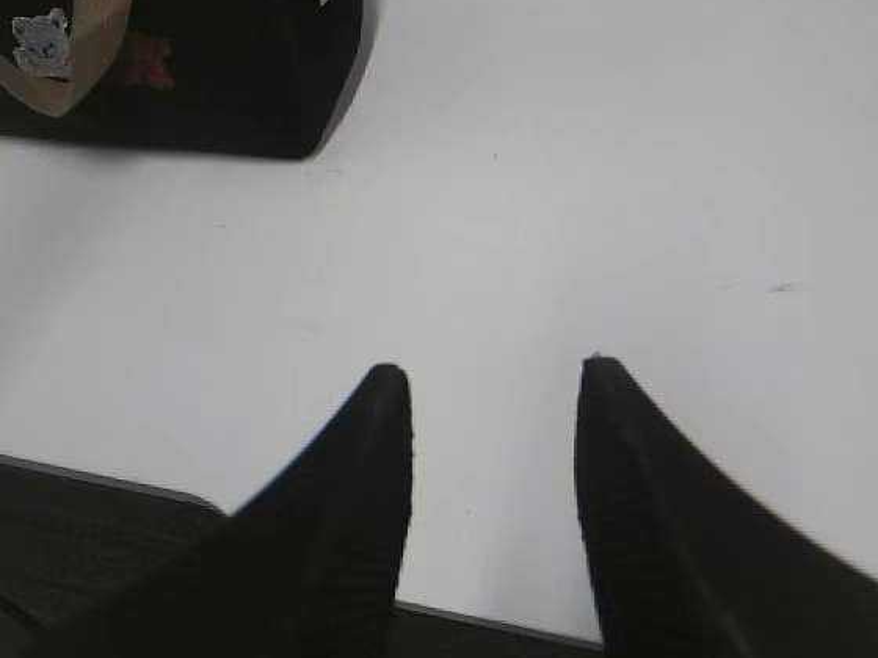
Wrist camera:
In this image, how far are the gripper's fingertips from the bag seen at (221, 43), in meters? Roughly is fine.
About 0.32 meters.
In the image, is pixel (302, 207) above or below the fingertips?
Above.
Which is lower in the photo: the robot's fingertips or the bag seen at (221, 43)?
The robot's fingertips.
